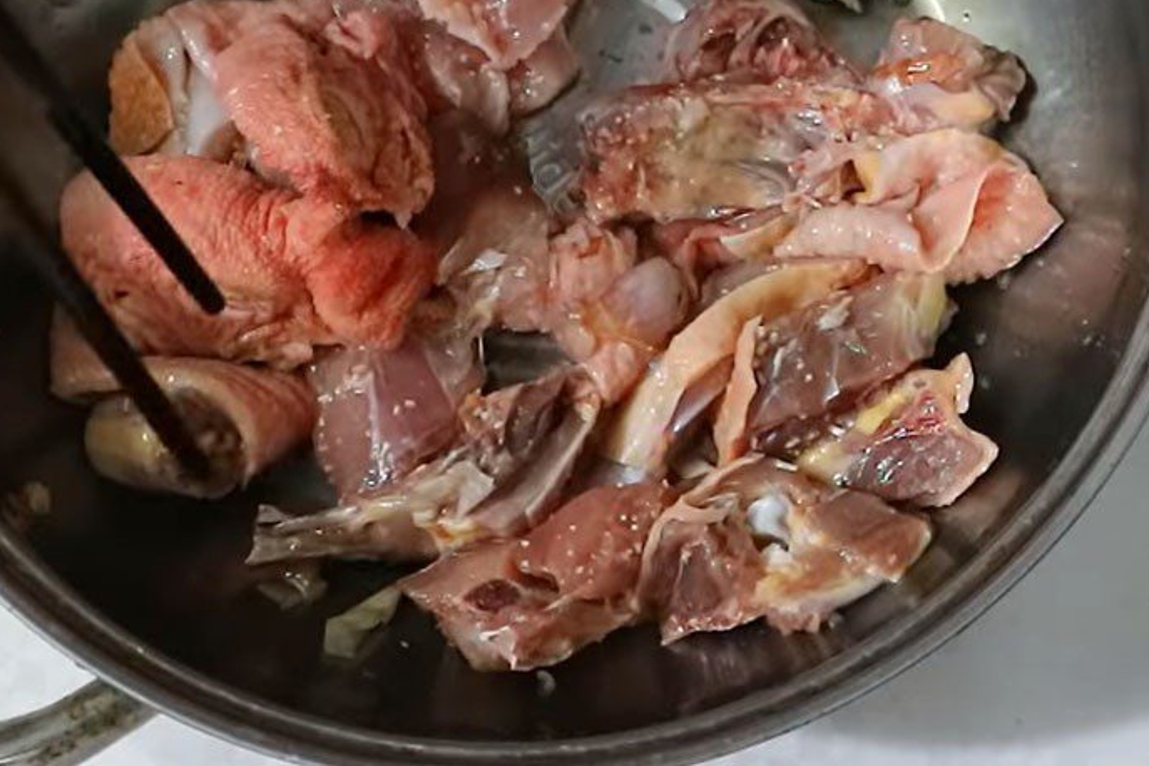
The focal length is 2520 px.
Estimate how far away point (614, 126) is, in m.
0.569
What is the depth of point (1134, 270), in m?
0.514
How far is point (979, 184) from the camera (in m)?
0.540
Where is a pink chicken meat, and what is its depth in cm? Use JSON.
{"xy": [250, 263], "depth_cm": 54.8}
